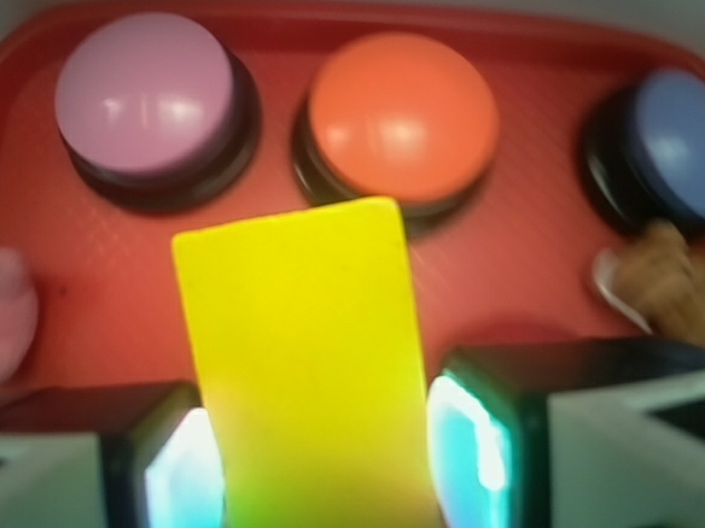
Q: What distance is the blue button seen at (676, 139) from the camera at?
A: about 0.16 metres
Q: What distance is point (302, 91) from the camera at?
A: about 0.18 metres
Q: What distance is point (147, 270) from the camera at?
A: about 0.16 metres
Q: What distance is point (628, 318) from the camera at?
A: about 0.18 metres
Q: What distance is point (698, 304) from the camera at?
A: about 0.14 metres
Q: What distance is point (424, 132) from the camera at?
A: about 0.15 metres
